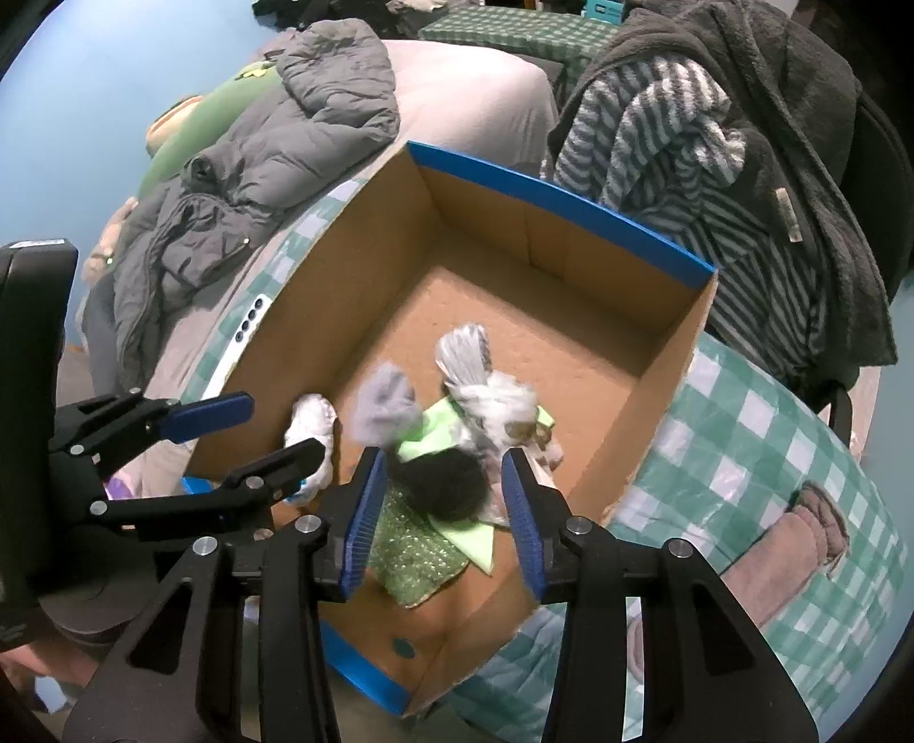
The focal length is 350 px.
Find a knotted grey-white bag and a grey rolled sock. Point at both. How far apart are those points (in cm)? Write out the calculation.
Knotted grey-white bag: at (479, 377), depth ~ 23.3 cm
Grey rolled sock: at (383, 408), depth ~ 22.2 cm
Difference in the image plane ~ 6.6 cm
Depth difference = 23.3 - 22.2 = 1.1 cm
Total distance = sqrt(difference in the image plane**2 + depth difference**2) = sqrt(6.6**2 + 1.1**2) = 6.7 cm
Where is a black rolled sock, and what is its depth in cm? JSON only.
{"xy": [443, 483], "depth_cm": 23.6}
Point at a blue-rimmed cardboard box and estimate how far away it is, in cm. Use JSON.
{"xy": [559, 199], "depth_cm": 18.1}
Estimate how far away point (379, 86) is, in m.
0.73
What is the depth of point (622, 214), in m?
0.35
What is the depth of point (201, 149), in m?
0.86
